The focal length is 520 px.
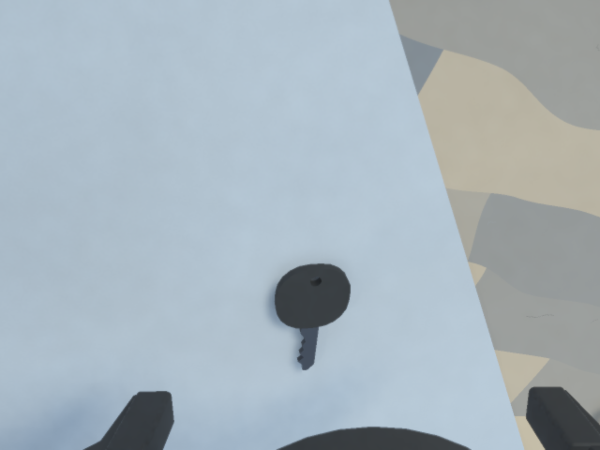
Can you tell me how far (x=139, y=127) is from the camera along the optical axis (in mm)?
142

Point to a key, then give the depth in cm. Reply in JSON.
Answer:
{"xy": [311, 303], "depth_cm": 18.4}

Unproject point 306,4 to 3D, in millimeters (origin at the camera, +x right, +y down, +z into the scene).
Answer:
(2, -57, 133)

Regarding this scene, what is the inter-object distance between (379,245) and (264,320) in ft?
0.161

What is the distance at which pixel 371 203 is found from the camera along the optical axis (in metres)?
0.170

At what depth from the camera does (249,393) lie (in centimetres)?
20.7

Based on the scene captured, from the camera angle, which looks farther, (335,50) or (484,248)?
(484,248)

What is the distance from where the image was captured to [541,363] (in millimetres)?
239

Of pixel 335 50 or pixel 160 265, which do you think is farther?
pixel 160 265

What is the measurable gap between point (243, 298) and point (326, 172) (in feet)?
0.176

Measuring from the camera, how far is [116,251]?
160 millimetres

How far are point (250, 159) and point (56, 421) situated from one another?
0.124m

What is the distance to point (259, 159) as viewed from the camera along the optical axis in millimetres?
154

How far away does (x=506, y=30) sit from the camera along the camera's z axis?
5.87 inches

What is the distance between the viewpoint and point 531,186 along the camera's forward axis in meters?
0.182

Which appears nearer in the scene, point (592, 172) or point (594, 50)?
point (594, 50)

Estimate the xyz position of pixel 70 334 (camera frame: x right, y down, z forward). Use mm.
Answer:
(-75, 36, 173)
